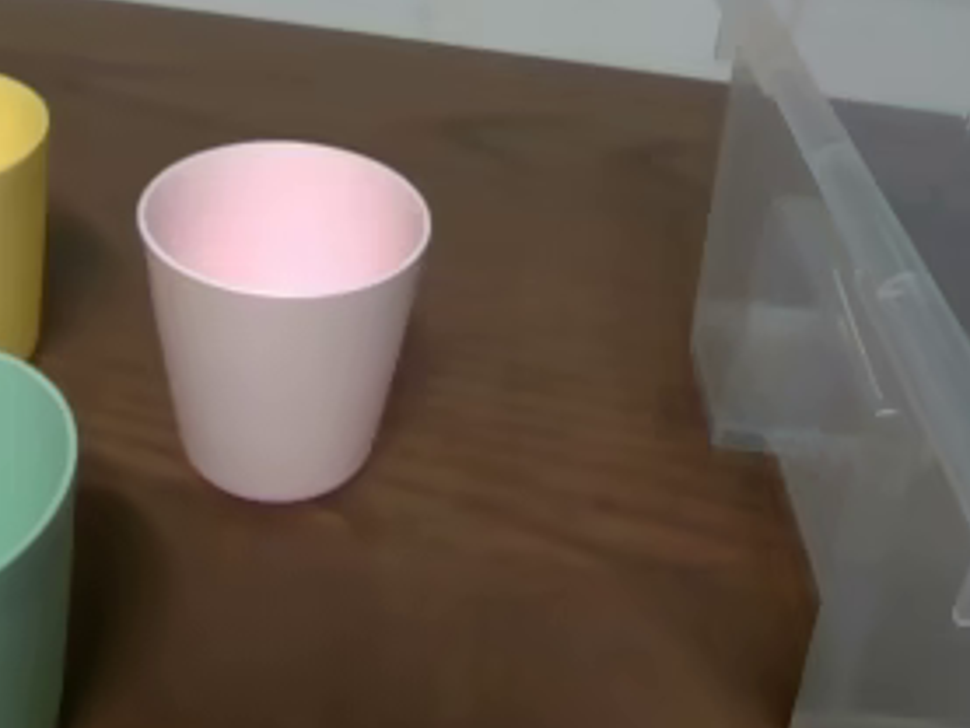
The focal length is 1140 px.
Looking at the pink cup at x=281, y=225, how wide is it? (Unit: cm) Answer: 6.6 centimeters
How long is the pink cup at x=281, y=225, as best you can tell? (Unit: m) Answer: 0.103 meters
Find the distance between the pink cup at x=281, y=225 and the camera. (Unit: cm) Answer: 34.2 centimeters
